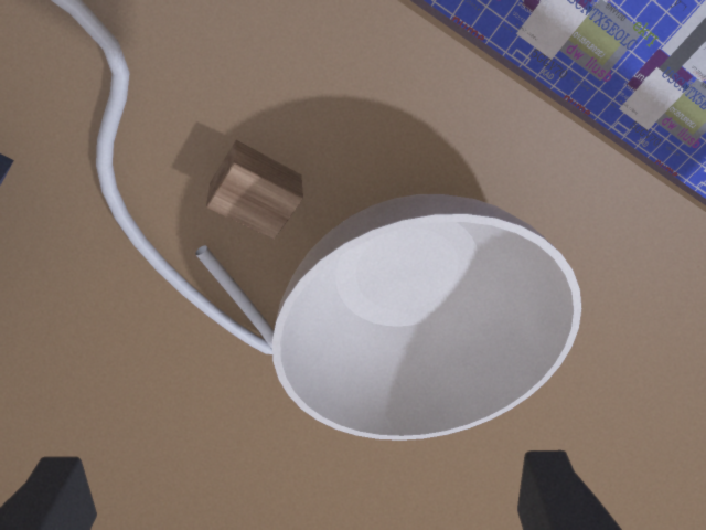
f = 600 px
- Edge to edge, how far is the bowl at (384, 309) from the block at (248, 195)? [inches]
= 0.6
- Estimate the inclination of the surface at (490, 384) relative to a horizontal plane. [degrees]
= 72
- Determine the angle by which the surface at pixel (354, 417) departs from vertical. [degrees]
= 9
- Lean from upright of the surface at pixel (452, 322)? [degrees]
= 50
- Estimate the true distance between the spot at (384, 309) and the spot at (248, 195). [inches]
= 3.7
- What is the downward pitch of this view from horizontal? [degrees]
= 52
